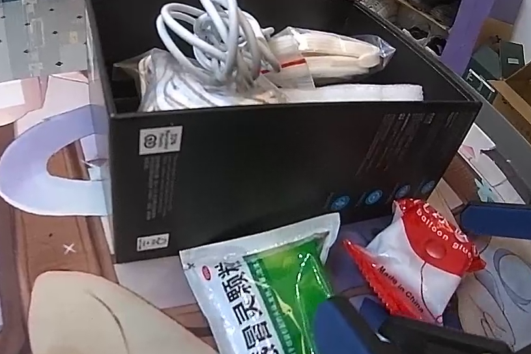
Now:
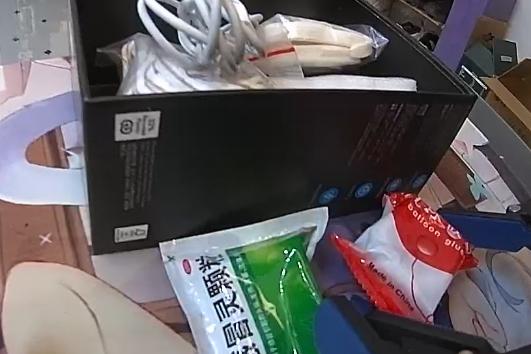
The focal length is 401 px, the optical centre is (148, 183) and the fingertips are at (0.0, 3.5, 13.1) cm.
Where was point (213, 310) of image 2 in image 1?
[233, 314]
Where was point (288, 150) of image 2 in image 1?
[301, 160]
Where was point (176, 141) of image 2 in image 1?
[195, 154]
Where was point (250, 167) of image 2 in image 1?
[265, 177]
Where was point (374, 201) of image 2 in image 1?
[385, 207]
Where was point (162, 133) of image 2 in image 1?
[183, 147]
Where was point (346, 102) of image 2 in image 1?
[356, 113]
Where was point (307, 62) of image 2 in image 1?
[318, 72]
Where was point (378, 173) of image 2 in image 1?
[387, 180]
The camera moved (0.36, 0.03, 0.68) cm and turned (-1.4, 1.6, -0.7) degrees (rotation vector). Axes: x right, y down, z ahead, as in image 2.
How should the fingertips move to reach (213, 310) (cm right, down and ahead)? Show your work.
Same point in image 1: (233, 314)
Lens distortion: small
Corrected for the turn = (233, 314) rotated by (1.4, -1.6, 0.7) degrees = (219, 304)
Parallax in x = 219 − 213 = 6 px, too small to triangulate
Depth by eye ≈ 13.9 cm
Right of the camera ≈ 2.4 cm
Down from the camera ≈ 4.6 cm
Offset = (right, down, depth) − fingertips = (2.4, 4.6, 13.9) − (0.0, 3.5, 13.1) = (2.4, 1.1, 0.8) cm
Between the fingers? maybe
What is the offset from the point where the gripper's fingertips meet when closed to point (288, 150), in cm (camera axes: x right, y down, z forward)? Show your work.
Same point in image 1: (301, 160)
Lens distortion: small
Corrected for the turn = (301, 160) rotated by (1.4, -1.6, 0.7) degrees = (289, 152)
Parallax in y = 152 − 150 = 2 px, too small to triangulate
Depth by eye ≈ 13.5 cm
Right of the camera ≈ 4.9 cm
Down from the camera ≈ -1.1 cm
Offset = (right, down, depth) − fingertips = (4.9, -1.1, 13.5) − (0.0, 3.5, 13.1) = (4.9, -4.6, 0.4) cm
Between the fingers? no
